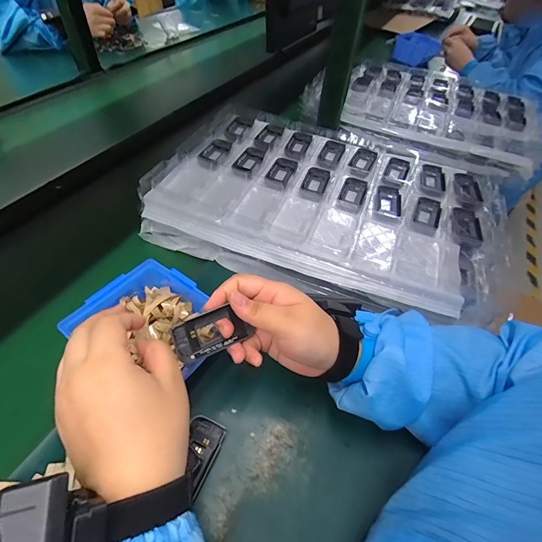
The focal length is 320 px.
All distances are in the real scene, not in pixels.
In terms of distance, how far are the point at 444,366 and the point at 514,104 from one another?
0.745 metres

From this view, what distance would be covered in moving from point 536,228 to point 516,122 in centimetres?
127.7

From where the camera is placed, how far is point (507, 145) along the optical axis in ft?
2.039

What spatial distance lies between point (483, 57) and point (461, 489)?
1149mm

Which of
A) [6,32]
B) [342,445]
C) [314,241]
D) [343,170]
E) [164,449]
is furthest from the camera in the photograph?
[6,32]

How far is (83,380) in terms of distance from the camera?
0.688ft

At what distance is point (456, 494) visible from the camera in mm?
233

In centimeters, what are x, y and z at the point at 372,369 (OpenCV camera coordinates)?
(9.2, 8.8, 29.0)

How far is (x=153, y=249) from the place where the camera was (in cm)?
50.3

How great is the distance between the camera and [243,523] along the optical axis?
0.295 meters

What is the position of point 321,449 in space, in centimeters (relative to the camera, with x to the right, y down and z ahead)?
(5.4, 18.7, 34.0)

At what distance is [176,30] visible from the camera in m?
1.152

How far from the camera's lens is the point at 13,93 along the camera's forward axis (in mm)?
1069

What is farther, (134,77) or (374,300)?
(134,77)

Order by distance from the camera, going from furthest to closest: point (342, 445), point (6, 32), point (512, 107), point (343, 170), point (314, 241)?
point (6, 32) → point (512, 107) → point (343, 170) → point (314, 241) → point (342, 445)

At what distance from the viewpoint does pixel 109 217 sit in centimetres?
64.2

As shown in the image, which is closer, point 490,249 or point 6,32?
point 490,249

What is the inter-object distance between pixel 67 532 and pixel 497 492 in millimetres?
263

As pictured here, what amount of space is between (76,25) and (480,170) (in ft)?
3.323

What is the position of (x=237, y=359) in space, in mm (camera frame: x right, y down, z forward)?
(-30, 80, 296)

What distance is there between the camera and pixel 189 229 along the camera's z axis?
0.452 m

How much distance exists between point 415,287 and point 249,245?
0.712ft

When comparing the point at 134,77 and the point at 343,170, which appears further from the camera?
the point at 134,77
